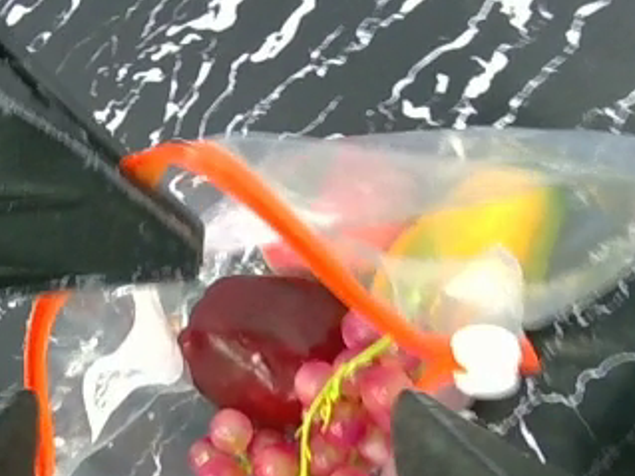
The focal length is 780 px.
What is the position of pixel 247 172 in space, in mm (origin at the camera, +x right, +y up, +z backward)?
(-17, 15, -182)

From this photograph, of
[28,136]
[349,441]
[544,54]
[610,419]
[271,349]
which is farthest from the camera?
[544,54]

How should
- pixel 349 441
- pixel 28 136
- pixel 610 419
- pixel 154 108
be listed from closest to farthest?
pixel 28 136
pixel 349 441
pixel 610 419
pixel 154 108

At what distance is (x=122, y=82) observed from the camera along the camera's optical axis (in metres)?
0.528

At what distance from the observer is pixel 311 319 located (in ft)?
1.037

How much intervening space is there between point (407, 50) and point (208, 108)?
126 millimetres

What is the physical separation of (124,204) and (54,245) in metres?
0.020

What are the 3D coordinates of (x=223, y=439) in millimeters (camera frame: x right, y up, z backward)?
(-39, -84, -320)

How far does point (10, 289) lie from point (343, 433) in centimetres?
15.2

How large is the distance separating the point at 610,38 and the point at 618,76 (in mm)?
23

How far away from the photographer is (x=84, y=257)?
0.184 meters

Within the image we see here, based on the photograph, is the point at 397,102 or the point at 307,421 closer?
the point at 307,421

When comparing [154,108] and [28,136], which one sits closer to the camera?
[28,136]

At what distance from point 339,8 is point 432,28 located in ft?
0.204

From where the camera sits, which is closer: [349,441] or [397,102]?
[349,441]

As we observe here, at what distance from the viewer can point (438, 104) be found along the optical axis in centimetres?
44.0

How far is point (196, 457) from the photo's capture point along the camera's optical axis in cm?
33.0

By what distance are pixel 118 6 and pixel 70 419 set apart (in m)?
0.295

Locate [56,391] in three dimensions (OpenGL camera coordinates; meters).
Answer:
(-0.157, -0.092, -0.450)

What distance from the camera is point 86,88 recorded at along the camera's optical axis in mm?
537

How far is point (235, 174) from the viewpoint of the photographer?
18.1 centimetres

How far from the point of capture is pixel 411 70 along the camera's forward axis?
17.87 inches

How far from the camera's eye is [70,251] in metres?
0.183
